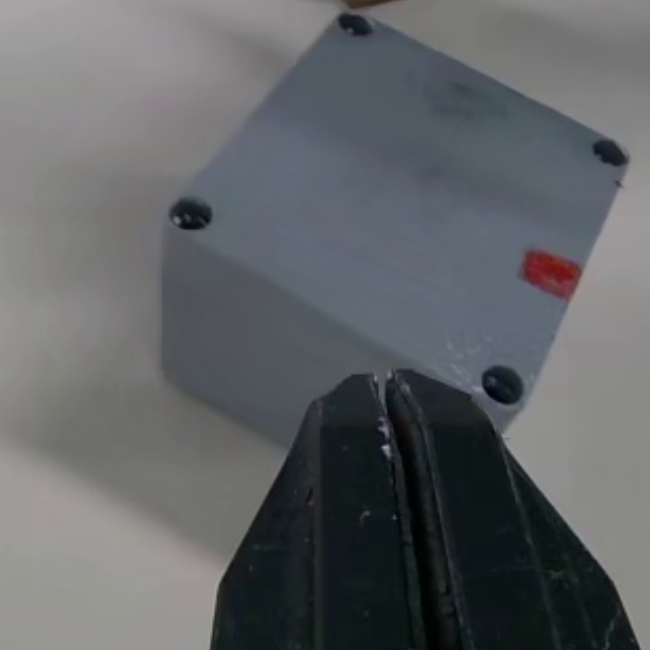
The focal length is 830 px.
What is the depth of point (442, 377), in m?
0.14
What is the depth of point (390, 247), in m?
0.15
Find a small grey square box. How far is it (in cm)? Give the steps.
Location: (398, 215)
Opposite edges: (205, 170), (550, 342)
Size in pixels = sqrt((550 - 205)^2 + (342 - 170)^2) = 385 px
Actual size: about 7.0 cm
Distance from the camera = focal length * actual size / size in pixels = 830 * 7.0 / 385 = 15.1 cm
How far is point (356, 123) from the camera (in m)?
0.17
